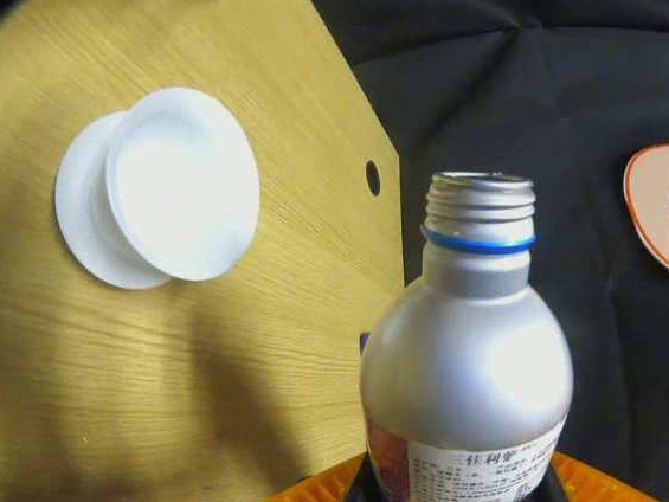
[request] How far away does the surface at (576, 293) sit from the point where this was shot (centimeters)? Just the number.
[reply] 41.9
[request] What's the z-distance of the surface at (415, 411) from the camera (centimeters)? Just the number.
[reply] 8.2
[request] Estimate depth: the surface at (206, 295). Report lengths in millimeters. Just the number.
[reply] 254
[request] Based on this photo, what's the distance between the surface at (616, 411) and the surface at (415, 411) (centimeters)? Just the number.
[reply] 44.5
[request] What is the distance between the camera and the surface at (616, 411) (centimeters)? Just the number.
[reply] 33.2
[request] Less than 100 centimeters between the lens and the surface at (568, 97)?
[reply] Yes.
